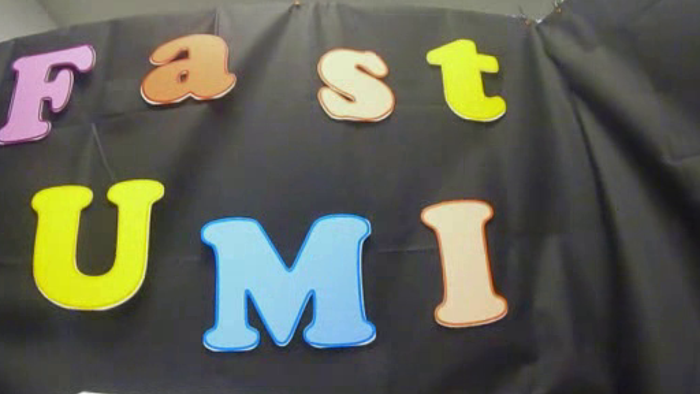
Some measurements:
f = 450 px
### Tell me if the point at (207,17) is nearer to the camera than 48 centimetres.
No.

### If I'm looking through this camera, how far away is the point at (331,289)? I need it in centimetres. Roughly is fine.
84 centimetres.

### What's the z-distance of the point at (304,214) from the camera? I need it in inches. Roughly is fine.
35 inches.

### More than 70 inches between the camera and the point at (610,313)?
No.

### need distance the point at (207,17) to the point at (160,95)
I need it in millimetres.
307 millimetres.

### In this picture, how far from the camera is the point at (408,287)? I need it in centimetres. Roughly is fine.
86 centimetres.

